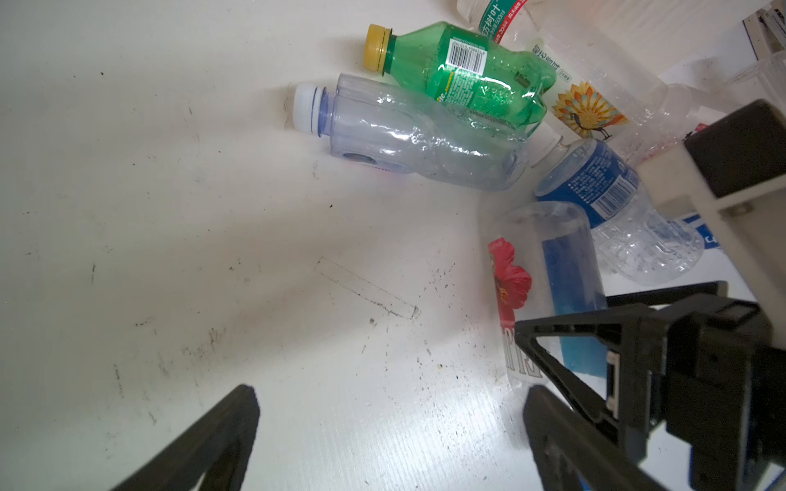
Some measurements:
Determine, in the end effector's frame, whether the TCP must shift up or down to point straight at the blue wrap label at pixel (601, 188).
Up
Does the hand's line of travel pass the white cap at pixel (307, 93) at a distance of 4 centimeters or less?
Nope
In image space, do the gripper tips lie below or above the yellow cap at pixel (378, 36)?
Below
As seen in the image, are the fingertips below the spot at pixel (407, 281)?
Yep
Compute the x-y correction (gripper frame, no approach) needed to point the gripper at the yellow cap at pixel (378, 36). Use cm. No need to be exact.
Left: 1 centimeter, then up: 13 centimeters
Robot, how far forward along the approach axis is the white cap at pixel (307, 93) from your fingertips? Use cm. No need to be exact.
Approx. 16 centimeters
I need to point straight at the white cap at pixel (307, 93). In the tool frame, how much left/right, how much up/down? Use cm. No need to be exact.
Left: 6 centimeters, then up: 9 centimeters
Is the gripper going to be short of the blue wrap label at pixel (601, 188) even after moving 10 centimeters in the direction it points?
Yep
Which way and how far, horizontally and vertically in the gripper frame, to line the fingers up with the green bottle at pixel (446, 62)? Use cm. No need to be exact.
Right: 4 centimeters, then up: 11 centimeters
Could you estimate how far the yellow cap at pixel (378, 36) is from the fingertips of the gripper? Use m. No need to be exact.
Approx. 0.24 meters
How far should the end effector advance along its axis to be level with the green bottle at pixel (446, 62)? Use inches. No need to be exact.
Approx. 7 inches
